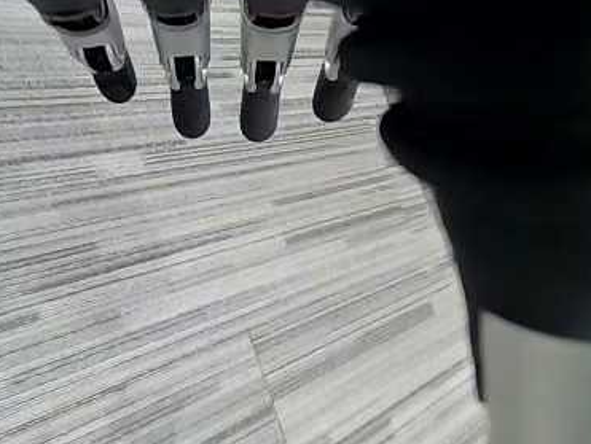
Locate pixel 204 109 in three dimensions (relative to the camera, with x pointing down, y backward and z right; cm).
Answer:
(-4.5, -19.1, -3.6)

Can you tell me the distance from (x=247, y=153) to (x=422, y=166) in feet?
2.207

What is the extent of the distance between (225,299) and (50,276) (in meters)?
0.228

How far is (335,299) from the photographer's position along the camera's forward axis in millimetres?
787

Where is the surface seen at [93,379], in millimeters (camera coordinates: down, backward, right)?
(176, -541, -225)

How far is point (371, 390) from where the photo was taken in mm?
804

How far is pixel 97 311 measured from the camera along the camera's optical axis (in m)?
0.553

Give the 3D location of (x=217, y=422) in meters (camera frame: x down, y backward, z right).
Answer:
(0.251, -0.630, -0.099)

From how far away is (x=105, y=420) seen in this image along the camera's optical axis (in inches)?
21.43

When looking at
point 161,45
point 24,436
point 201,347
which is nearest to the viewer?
point 161,45

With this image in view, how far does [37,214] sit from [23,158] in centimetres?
6.5

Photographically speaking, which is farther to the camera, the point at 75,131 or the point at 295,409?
the point at 295,409

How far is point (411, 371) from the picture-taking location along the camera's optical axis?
86.9 cm

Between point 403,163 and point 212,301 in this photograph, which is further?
point 212,301

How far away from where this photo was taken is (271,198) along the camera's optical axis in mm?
739

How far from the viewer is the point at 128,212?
59.2 centimetres

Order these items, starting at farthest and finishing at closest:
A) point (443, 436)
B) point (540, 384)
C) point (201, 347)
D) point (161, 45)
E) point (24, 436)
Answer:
point (443, 436) → point (201, 347) → point (24, 436) → point (161, 45) → point (540, 384)

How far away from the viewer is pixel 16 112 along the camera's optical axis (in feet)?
1.724

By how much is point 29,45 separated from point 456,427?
88.8 centimetres

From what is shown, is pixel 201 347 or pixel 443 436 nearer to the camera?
pixel 201 347

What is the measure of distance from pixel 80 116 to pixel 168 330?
0.283 metres

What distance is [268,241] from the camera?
0.724m

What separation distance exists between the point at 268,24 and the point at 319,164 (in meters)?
0.706
